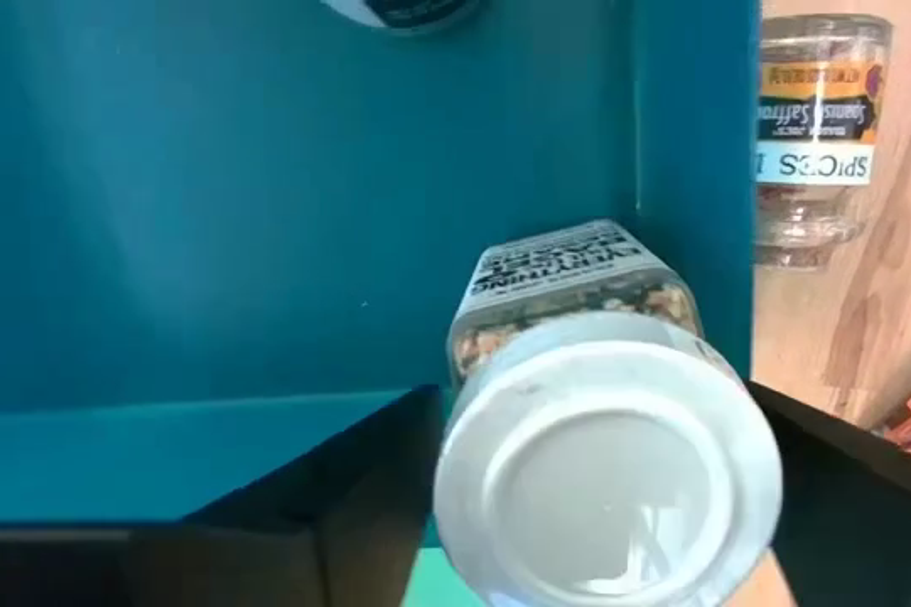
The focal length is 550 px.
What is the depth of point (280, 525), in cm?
5.6
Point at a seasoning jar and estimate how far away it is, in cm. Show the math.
Pixel: (584, 268)
Edge pixels: (456, 316), (674, 272)
Span in the image = sqrt((674 - 456)^2 + (316 - 272)^2) = 222 px
Physical span ≈ 4.1 cm
Depth = focal length * physical span / span in the image = 550 * 4.1 / 222 = 10.2 cm
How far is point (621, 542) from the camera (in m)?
0.071
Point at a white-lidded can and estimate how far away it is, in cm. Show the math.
Pixel: (609, 469)
Edge pixels: (441, 459), (778, 459)
Span in the image = 778 - 441 = 337 px
Physical span ≈ 4.3 cm
Depth = focal length * physical span / span in the image = 550 * 4.3 / 337 = 7.0 cm
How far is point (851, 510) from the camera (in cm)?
7.1
